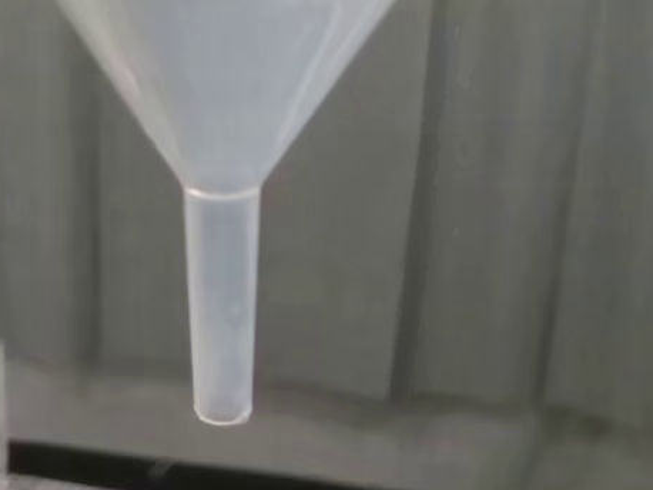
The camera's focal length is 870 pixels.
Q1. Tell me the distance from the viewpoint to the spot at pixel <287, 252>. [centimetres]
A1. 129.4

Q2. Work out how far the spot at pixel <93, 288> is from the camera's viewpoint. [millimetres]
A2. 1374

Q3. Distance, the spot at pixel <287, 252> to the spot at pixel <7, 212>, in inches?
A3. 18.0

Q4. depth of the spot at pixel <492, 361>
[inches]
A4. 50.4

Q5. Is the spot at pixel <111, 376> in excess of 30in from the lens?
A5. Yep.

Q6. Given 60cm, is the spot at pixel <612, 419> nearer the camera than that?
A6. Nope.

